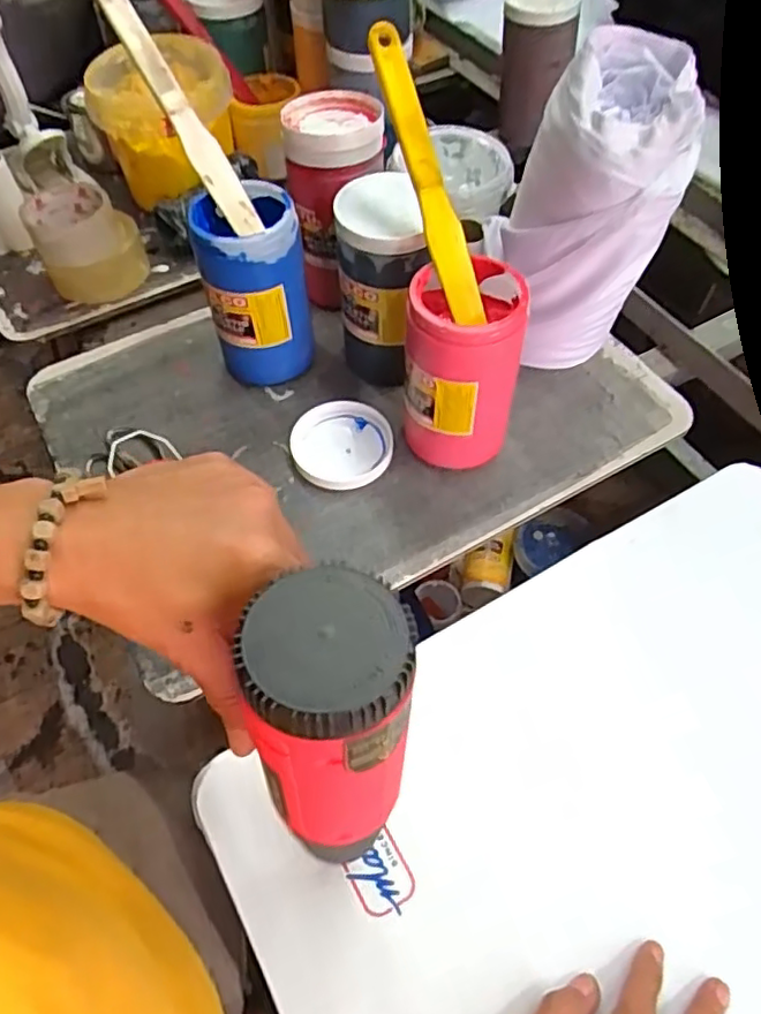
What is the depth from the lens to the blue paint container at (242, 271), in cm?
65.2
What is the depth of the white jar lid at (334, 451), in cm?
64.3
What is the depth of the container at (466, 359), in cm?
58.9
